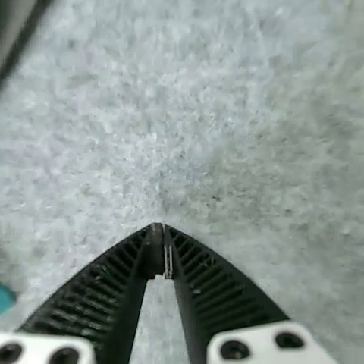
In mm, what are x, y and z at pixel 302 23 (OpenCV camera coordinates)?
(45, -60, 131)

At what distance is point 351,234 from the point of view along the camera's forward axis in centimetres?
14.4

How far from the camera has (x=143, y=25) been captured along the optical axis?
13.0 cm

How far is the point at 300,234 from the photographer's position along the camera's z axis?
14.4 centimetres

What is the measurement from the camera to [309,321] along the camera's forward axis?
15.0cm

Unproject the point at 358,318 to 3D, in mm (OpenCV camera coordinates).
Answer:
(75, 58, 150)

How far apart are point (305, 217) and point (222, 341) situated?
0.276ft

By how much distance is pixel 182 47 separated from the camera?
0.13 meters

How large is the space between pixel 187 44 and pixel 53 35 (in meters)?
0.05

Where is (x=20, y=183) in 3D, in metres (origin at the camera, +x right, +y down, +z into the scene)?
(-0.066, 0.000, 0.140)

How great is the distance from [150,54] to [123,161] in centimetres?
4.3

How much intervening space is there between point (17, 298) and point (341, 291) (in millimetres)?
138

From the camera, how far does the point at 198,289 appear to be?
3.66 inches

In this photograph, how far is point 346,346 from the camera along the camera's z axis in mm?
152

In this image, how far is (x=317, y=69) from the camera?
0.438 feet

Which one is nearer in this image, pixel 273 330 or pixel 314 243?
pixel 273 330

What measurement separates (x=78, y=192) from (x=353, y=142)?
0.11 meters

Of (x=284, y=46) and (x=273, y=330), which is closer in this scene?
(x=273, y=330)

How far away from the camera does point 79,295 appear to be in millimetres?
90

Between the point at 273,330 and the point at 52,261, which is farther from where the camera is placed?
the point at 52,261

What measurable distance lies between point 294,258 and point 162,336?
0.07 metres
